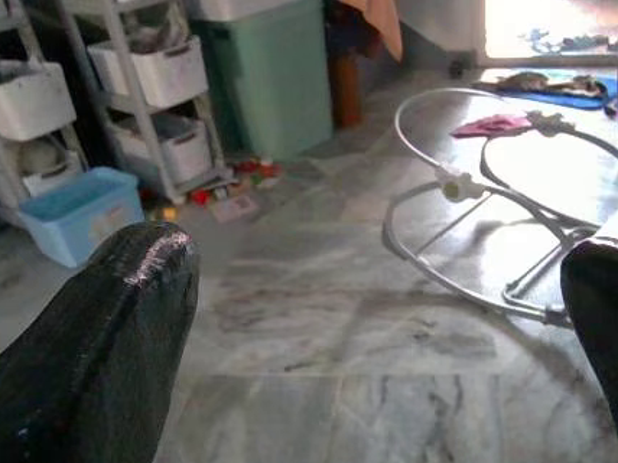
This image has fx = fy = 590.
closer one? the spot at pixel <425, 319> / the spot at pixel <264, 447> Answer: the spot at pixel <264, 447>
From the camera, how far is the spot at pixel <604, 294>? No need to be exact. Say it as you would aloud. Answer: three inches
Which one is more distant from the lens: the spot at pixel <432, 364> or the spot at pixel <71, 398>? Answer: the spot at pixel <432, 364>
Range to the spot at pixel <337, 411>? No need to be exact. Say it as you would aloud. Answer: forty-three inches
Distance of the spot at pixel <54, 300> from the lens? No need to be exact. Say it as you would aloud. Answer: three inches
